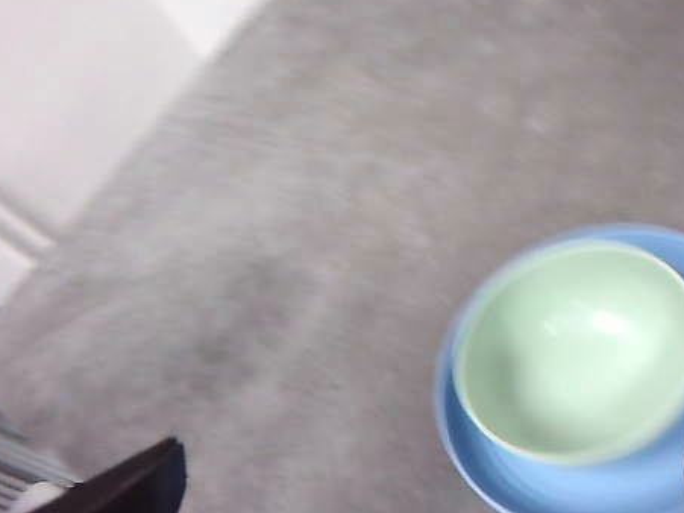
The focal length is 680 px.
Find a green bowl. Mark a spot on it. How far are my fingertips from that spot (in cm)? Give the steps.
Where the fingertips would meet: at (440, 458), depth ≈ 12.3 cm
Green bowl: at (580, 348), depth ≈ 42.9 cm
Forward = object depth - fingertip depth = 42.9 - 12.3 = 30.6 cm
Right of the fingertips ≈ 9.0 cm
Down from the fingertips ≈ 0.5 cm
Total distance = √(forward² + right² + down²) = √(30.6² + 9.0² + 0.5²) = 31.9 cm
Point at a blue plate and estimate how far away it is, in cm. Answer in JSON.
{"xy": [627, 500], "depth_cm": 36.9}
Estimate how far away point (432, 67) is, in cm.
65.9
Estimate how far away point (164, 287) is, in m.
0.648
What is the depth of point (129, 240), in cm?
71.6
